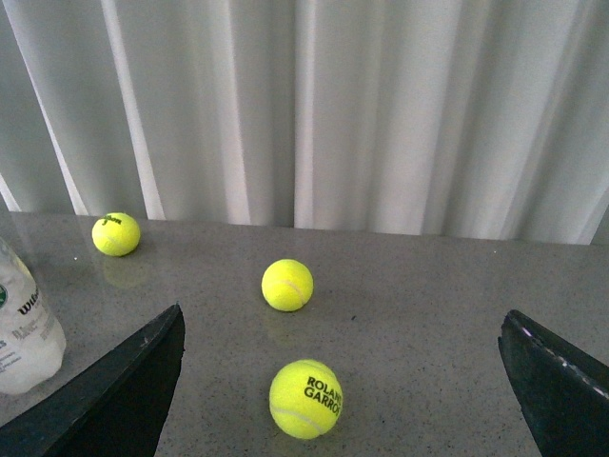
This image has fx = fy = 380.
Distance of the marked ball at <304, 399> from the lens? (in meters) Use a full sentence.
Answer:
The camera sees the marked ball at <304, 399> at a depth of 0.326 meters.
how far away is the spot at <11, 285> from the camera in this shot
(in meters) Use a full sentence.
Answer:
From where the picture was taken, the spot at <11, 285> is about 0.325 meters away.
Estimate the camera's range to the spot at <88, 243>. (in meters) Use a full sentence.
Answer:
From the viewpoint of this photo, the spot at <88, 243> is 0.644 meters away.
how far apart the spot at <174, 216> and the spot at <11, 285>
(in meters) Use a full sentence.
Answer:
The spot at <174, 216> and the spot at <11, 285> are 0.405 meters apart.
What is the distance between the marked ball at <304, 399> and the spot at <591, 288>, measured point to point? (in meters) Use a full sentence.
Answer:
The direct distance between the marked ball at <304, 399> and the spot at <591, 288> works out to 0.504 meters.
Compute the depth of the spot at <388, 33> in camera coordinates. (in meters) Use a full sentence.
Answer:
Along the camera's viewing axis, the spot at <388, 33> is 0.548 meters out.
